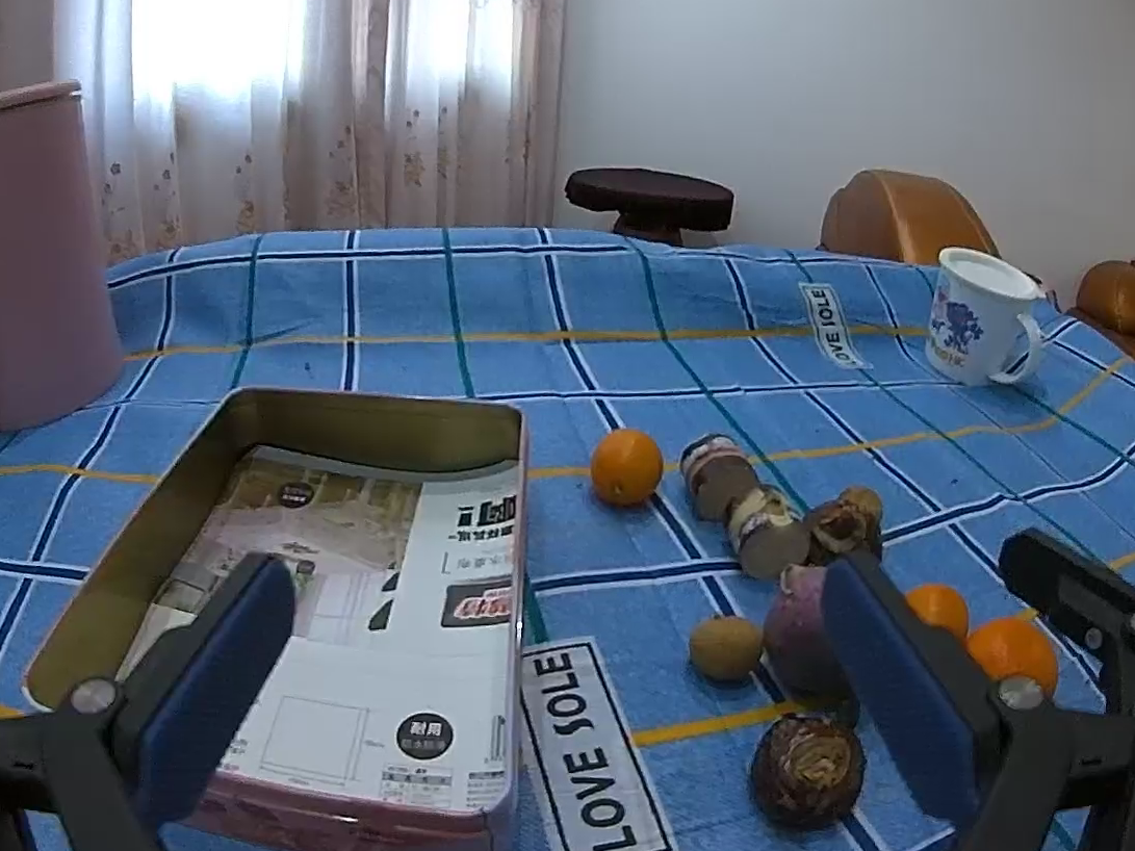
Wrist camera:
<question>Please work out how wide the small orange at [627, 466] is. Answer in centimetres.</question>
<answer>3.6 centimetres</answer>
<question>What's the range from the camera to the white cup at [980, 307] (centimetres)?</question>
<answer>43.1 centimetres</answer>
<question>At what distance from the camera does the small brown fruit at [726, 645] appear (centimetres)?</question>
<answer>20.6 centimetres</answer>
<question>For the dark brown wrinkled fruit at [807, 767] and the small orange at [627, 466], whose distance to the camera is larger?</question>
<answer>The small orange</answer>
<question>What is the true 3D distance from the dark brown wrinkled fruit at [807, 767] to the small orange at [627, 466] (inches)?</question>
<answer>6.5 inches</answer>
